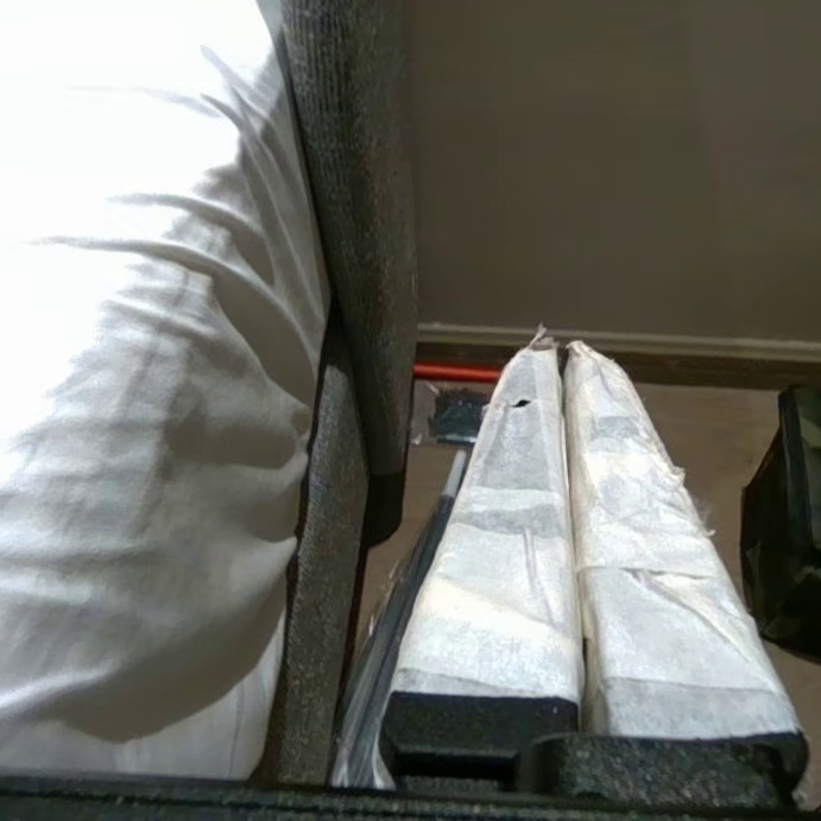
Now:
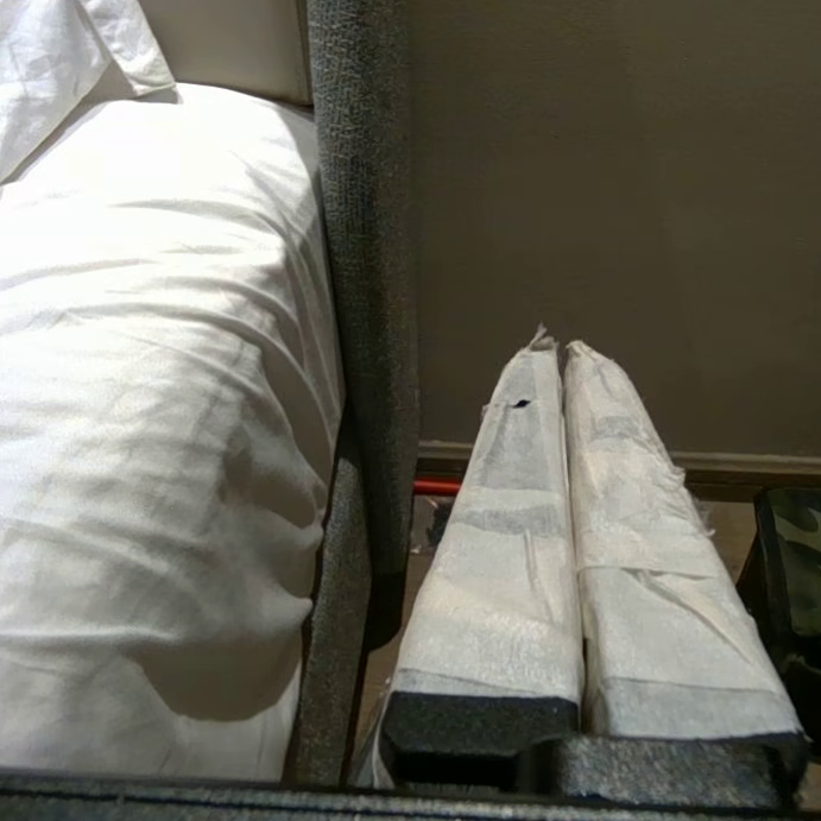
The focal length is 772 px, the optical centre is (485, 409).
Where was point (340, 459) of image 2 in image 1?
[326, 368]
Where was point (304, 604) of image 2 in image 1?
[287, 546]
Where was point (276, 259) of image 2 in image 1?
[229, 156]
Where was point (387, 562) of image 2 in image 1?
[385, 463]
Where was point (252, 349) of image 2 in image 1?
[200, 280]
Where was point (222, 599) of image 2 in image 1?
[173, 596]
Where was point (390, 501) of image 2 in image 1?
[386, 405]
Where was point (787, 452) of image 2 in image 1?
[814, 338]
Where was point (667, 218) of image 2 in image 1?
[702, 76]
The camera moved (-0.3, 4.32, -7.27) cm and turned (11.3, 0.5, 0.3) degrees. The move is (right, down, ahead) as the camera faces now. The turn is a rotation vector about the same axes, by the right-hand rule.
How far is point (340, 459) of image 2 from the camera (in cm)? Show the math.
Match in image 1: (326, 368)
Lens distortion: small
Corrected for the turn = (326, 368) rotated by (-11.3, -0.5, -0.3) degrees = (318, 522)
Shift in y = 522 − 459 = 63 px
Pixels from centre = 522 − 409 = 113 px
Depth = (focal length × move down − pixels from centre × move ahead) / shift = (772 × 4.32 − 113 × (-7.27)) / 63 = (3335.04 − (-821.51)) / 63 = 4156.55 / 63 = 66.0 cm
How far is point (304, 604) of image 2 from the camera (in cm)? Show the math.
Match in image 1: (287, 546)
Lens distortion: small
Corrected for the turn = (287, 546) rotated by (-11.3, -0.5, -0.3) degrees = (269, 713)
Shift in y = 713 − 604 = 109 px
Pixels from centre = 713 − 409 = 304 px
Depth = (focal length × move down − pixels from centre × move ahead) / shift = (772 × 4.32 − 304 × (-7.27)) / 109 = (3335.04 − (-2210.08)) / 109 = 5545.12 / 109 = 50.9 cm
